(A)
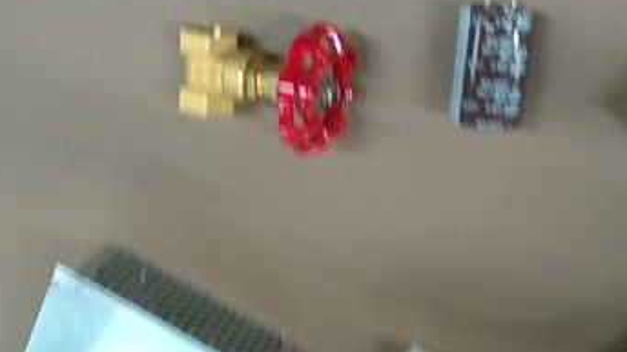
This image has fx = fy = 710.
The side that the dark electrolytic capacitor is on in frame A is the right.
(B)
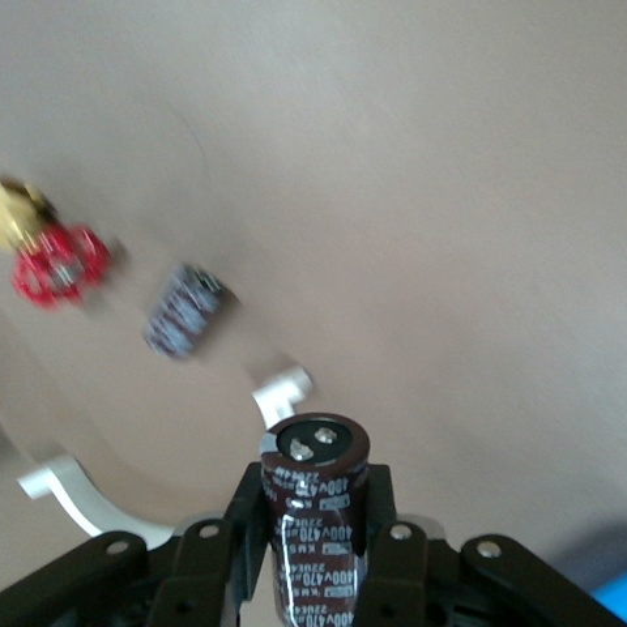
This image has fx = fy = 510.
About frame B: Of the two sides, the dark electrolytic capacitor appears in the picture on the left.
